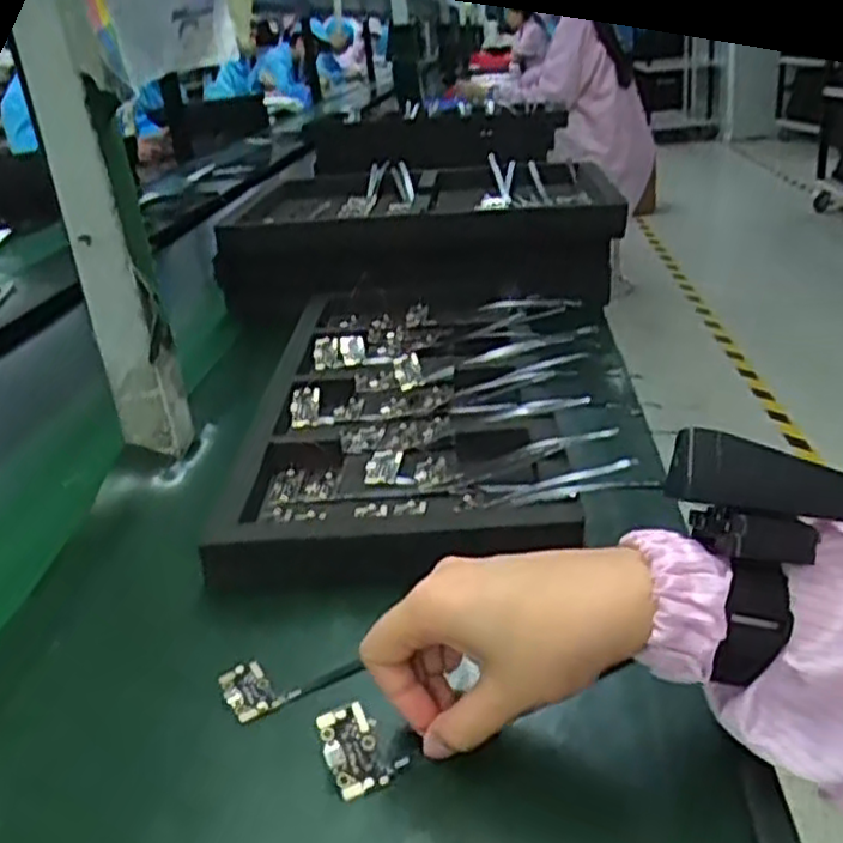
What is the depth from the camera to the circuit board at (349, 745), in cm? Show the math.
Opposite edges: (337, 707), (368, 793)
Actual span parallel to the image plane ≈ 3.9 cm
Span in the image = √((368 - 337)² + (793 - 707)²) = 91 px
Focal length ≈ 840 px
Depth = focal length · actual span / span in the image = 840 · 3.9 / 91 = 36.0 cm
